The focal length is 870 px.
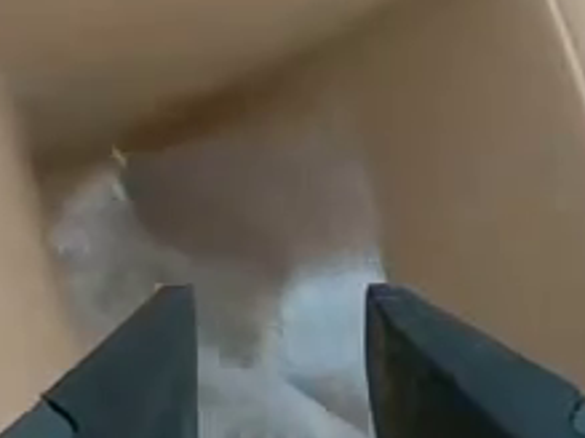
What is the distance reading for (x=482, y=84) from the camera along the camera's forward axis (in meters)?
0.317

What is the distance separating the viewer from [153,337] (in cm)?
8.6

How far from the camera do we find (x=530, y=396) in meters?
0.076

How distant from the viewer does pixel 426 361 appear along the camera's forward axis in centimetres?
8.5

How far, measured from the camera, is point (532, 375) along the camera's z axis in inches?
3.14

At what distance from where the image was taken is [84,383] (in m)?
0.074

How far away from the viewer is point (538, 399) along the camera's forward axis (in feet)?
0.248

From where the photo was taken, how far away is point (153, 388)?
0.245 feet
